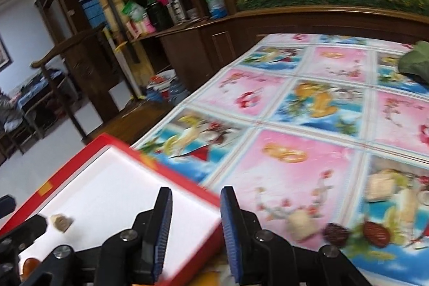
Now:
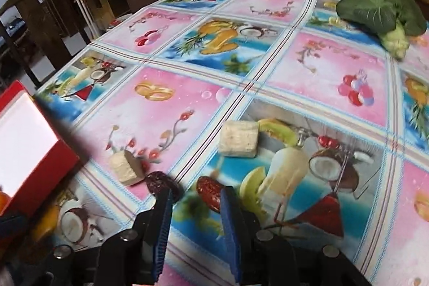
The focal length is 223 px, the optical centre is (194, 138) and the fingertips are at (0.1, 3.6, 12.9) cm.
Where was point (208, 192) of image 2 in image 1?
[373, 233]
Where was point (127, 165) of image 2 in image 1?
[309, 223]
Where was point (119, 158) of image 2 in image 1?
[301, 218]
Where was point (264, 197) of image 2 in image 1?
[401, 226]
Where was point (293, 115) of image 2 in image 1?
[400, 164]
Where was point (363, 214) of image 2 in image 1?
out of view
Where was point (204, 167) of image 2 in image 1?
[357, 214]
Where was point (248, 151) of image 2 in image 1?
[388, 195]
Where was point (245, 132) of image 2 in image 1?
[385, 183]
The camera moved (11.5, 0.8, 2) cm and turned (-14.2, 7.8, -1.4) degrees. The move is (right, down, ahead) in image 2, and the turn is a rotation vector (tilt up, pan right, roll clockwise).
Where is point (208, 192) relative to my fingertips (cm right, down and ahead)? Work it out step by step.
Match in image 1: (373, 233)
Lens distortion: too large to triangulate
Estimated depth ≈ 13.9 cm
Right of the camera = (x - centre x) · depth / focal length = (208 - 194) · 13.9 / 223 = 0.9 cm
Down from the camera = (y - centre y) · depth / focal length = (192 - 138) · 13.9 / 223 = 3.4 cm
From the fingertips = (right, down, depth) - fingertips = (0.9, 3.4, 13.9) - (0.1, 3.6, 12.9) = (0.8, -0.2, 1.0) cm
Between the fingers? maybe
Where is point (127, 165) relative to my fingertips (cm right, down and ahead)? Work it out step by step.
Match in image 1: (309, 223)
Lens distortion: too large to triangulate
Estimated depth ≈ 15.0 cm
Right of the camera ≈ -4.7 cm
Down from the camera ≈ 1.8 cm
From the fingertips = (right, down, depth) - fingertips = (-4.7, 1.8, 15.0) - (0.1, 3.6, 12.9) = (-4.8, -1.8, 2.1) cm
Between the fingers? no
